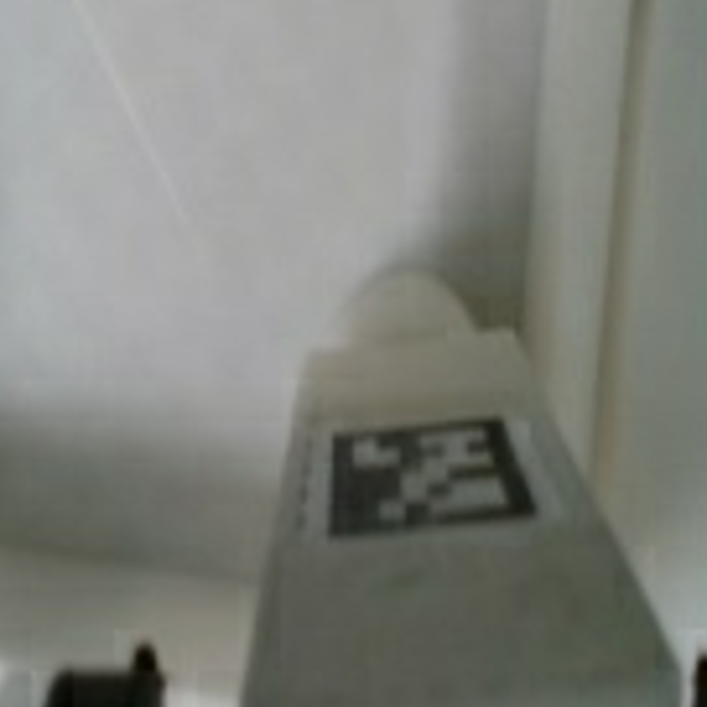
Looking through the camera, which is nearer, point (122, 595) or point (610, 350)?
point (610, 350)

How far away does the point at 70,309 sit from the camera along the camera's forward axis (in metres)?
0.136

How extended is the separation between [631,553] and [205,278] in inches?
2.78

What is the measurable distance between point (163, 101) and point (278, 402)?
33 mm

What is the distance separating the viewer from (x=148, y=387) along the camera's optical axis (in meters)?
0.137

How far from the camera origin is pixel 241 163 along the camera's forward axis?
133mm

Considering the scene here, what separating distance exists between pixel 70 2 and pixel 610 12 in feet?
0.272

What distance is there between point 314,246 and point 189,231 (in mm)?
20

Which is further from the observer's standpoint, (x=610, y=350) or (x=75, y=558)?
(x=75, y=558)

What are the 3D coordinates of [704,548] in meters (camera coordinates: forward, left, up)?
(0.119, -0.051, -0.016)

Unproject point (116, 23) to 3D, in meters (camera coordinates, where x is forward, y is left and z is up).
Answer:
(0.131, 0.038, 0.030)

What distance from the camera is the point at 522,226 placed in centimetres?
13.4

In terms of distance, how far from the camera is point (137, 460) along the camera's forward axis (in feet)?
0.454

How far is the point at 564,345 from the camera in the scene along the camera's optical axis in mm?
117

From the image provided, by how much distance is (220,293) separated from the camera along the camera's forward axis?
0.445 feet

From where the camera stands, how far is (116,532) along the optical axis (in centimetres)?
14.0

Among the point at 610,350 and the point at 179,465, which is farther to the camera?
the point at 179,465

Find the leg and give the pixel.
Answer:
[434,626]
